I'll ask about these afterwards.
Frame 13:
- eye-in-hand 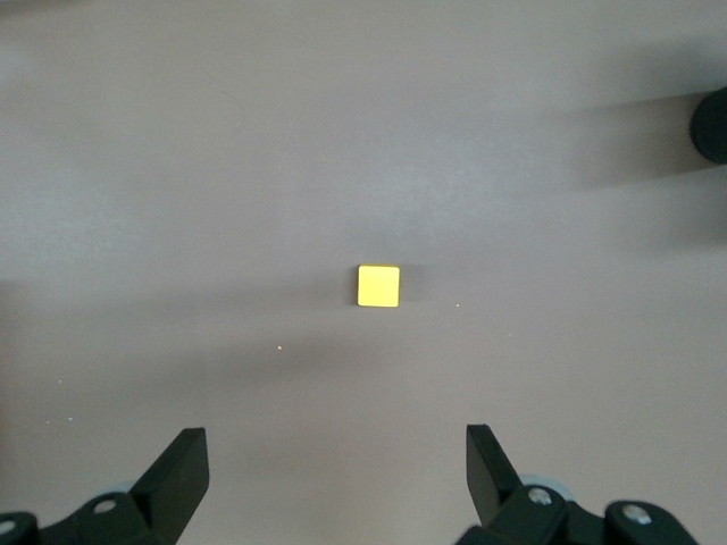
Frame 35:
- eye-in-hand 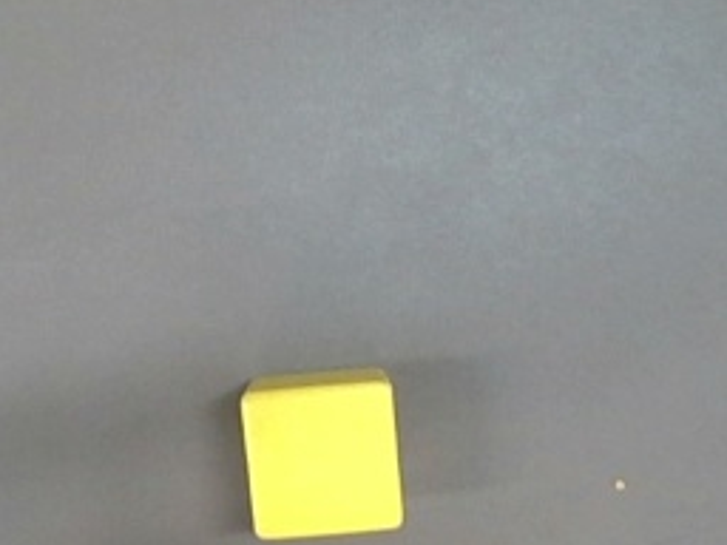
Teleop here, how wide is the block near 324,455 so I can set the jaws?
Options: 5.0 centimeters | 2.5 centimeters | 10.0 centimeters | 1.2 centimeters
5.0 centimeters

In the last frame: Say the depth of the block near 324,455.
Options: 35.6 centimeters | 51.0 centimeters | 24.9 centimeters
35.6 centimeters

